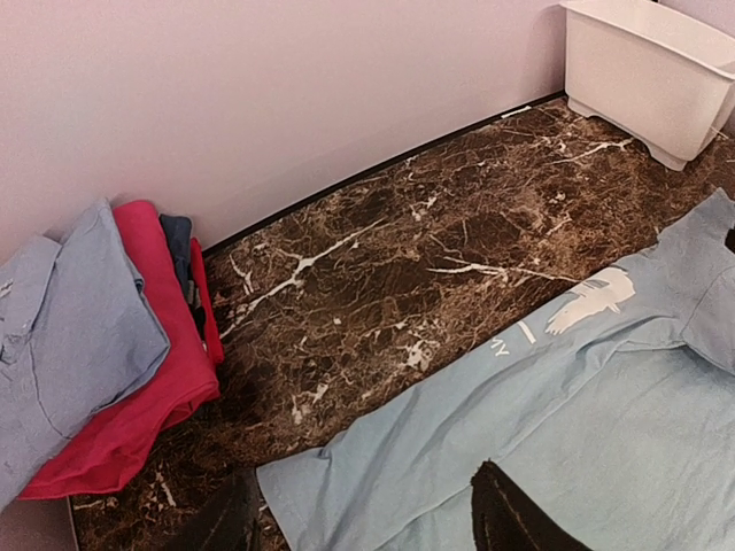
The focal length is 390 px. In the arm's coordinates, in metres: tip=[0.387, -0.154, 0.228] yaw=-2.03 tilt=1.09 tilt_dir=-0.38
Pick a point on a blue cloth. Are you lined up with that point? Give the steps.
Blue cloth: pixel (83, 339)
Where the gripper would land if lowered vertically: (406, 520)
Offset right in the image ≈ -0.222 m
Offset up in the image ≈ 0.099 m
Image right, in the arm's axes = (cos(yaw), sin(yaw)) = (cos(-2.03), sin(-2.03)) = (-0.443, -0.896)
Image up, in the arm's axes = (-sin(yaw), cos(yaw)) = (0.896, -0.443)
Move = offset right * image right + offset up * image up = -0.222 * (-0.443, -0.896) + 0.099 * (0.896, -0.443) = (0.187, 0.155) m
Goal = tip + move = (0.387, -0.154) + (0.187, 0.155) = (0.574, 0.001) m
Distance to move = sqrt(0.187^2 + 0.155^2) = 0.243 m
Lined up (within 0.02 m)? 0.243 >= 0.02, so no
